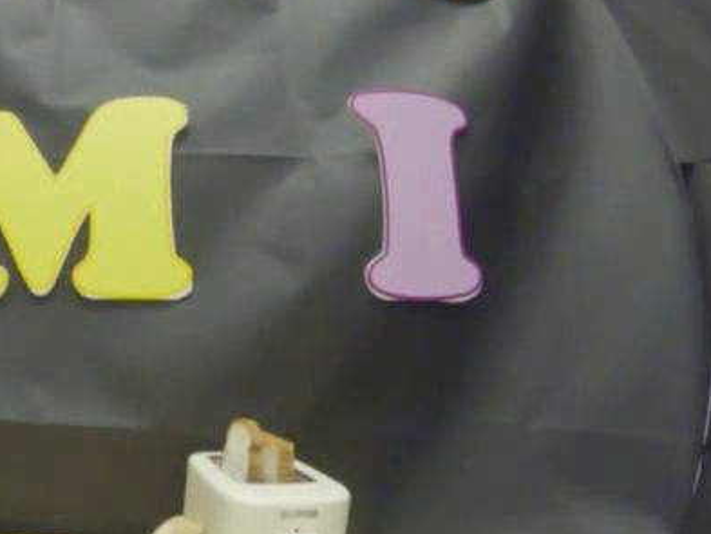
Q1. 0.57 meters — is the surface at <420, 122> closer than that to the camera? Yes or no?
A1. no

Q2. Depth of the black cloth wall at <161, 400> from the viewer? Roughly is fine. Answer in a sentence.
A2. I'd estimate 0.65 meters.

Q3. Measured from the camera, is the surface at <281, 455> farther than the surface at <8, 323>? Yes or no?
A3. no

Q4. Which of the surface at <196, 400> and the surface at <467, 176> is the camera farther from? Answer in a sentence.
A4. That would be the surface at <467, 176>.

Q5. At what distance from the camera does the surface at <152, 283> appear? Roughly is fine. Answer in a sentence.
A5. The camera is 0.67 meters from the surface at <152, 283>.

Q6. What's the depth to the surface at <24, 44>? Roughly is fine. Tell me briefly.
A6. Around 0.75 meters.

